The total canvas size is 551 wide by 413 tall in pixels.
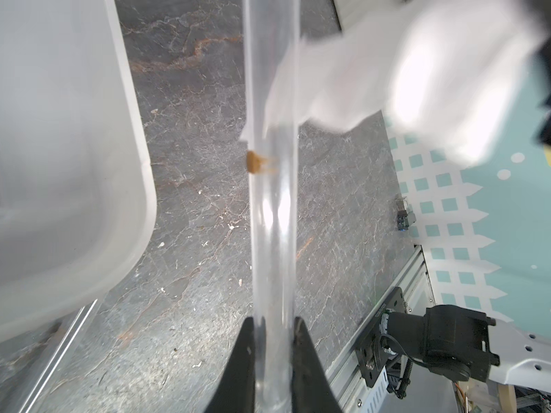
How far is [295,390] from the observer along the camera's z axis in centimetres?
6.4

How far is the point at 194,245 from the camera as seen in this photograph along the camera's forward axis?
8.47 inches

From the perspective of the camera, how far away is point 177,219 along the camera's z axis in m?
0.21

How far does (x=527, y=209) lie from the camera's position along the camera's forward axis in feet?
1.64

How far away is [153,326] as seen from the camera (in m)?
0.18

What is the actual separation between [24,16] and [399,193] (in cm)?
68.4

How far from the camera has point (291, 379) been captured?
76 mm

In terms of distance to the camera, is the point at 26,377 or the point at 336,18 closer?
the point at 26,377

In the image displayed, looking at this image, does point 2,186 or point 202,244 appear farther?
point 202,244

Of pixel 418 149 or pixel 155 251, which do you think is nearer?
pixel 155 251

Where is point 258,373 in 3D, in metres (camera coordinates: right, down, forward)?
(-0.006, 0.052, 0.078)

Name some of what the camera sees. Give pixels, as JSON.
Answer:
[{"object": "clear test tube", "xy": [272, 232]}]

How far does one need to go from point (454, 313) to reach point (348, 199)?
0.23 meters

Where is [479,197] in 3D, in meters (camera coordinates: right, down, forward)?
(0.476, -0.021, 0.548)

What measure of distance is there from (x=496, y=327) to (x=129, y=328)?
45.6cm

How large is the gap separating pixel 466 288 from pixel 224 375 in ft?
2.47

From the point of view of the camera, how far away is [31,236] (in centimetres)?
14.1

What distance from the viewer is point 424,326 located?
38.1 centimetres
